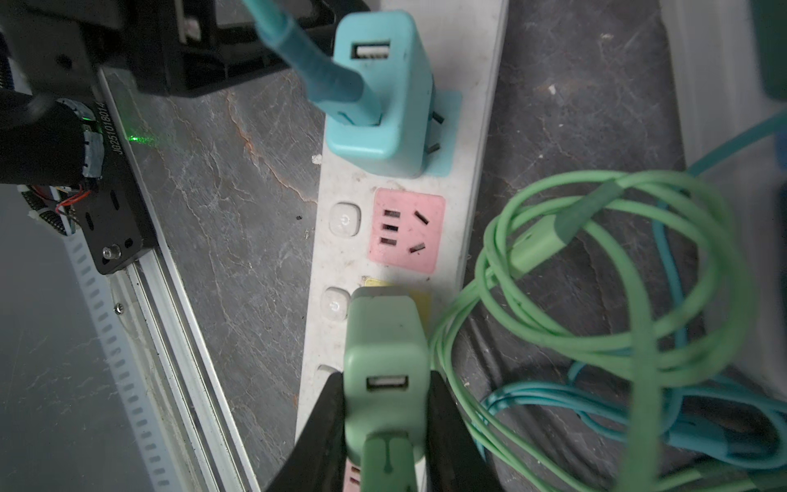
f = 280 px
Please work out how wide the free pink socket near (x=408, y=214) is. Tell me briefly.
Around 3.3 centimeters, I'd say.
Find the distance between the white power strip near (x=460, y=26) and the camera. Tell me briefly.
The depth is 11.4 centimeters.
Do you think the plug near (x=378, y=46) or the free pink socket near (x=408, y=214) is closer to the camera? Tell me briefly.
The plug, I think.
